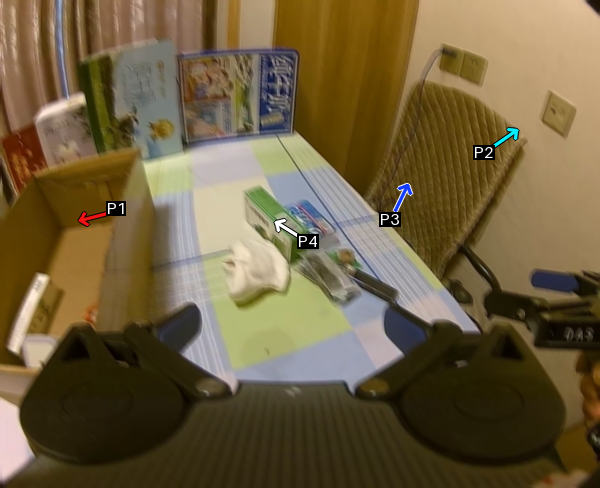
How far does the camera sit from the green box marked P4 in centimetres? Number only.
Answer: 37.0
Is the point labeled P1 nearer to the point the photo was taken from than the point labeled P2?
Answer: Yes
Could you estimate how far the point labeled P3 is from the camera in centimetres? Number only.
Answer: 88.5
